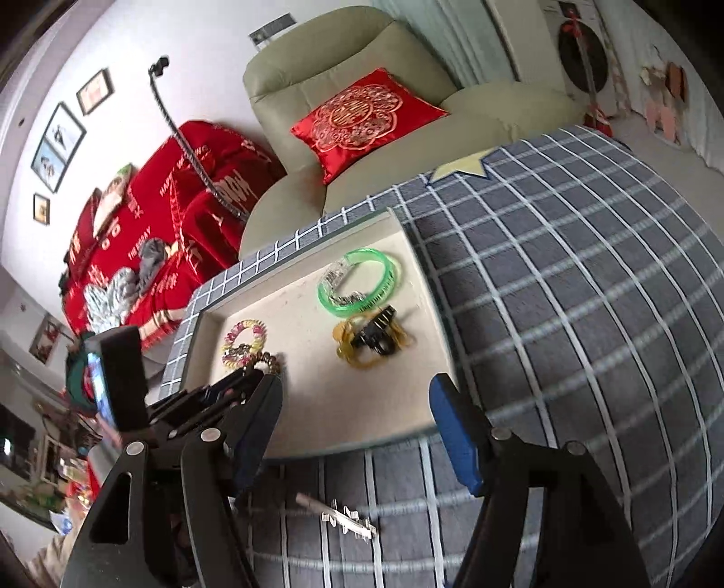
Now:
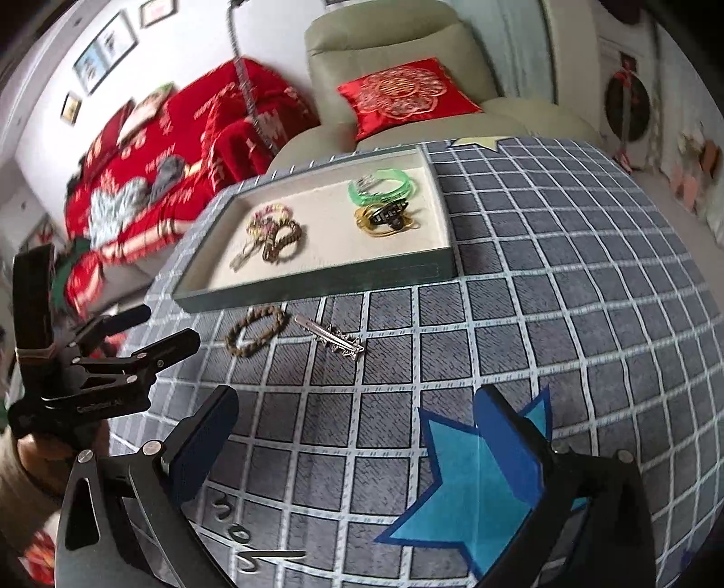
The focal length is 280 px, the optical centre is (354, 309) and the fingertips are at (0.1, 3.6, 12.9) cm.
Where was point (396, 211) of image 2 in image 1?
[381, 325]
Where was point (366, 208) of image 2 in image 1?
[345, 324]
